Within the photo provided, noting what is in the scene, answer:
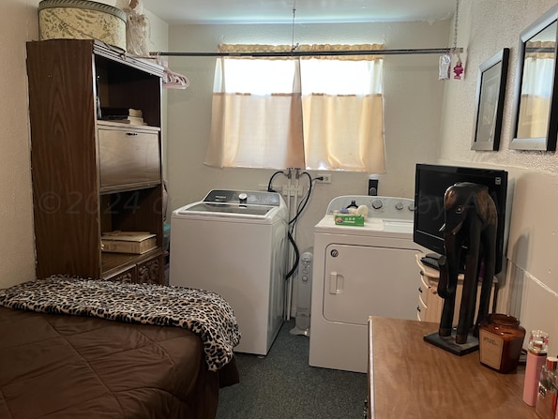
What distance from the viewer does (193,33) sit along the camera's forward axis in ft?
11.7

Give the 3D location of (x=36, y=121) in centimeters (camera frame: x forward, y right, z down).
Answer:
(211, -115, -42)

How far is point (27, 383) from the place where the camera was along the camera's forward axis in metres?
1.27

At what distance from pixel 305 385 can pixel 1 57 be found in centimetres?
230

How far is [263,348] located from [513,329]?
77.7 inches

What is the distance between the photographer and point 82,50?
2008mm

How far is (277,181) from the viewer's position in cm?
357

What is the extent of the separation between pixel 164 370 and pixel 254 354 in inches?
64.6

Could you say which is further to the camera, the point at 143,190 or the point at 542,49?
the point at 143,190

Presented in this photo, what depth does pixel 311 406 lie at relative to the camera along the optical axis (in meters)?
2.44

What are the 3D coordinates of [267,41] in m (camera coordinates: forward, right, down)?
(3.46, -0.09, -1.30)

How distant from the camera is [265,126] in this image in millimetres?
3436

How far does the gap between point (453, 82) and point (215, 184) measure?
1.94 metres

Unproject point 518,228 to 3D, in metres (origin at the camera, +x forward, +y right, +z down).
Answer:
(1.58, 0.85, 0.07)

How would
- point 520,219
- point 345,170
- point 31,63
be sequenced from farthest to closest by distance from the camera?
point 345,170 > point 31,63 > point 520,219

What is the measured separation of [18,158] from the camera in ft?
6.87

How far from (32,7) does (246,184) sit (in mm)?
1911

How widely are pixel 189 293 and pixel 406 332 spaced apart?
1.00m

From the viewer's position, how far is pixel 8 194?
206 cm

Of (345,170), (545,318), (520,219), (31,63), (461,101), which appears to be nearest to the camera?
(545,318)

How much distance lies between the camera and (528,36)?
1.52 m

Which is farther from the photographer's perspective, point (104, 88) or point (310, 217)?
point (310, 217)

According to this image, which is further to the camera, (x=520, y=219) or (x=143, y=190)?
(x=143, y=190)
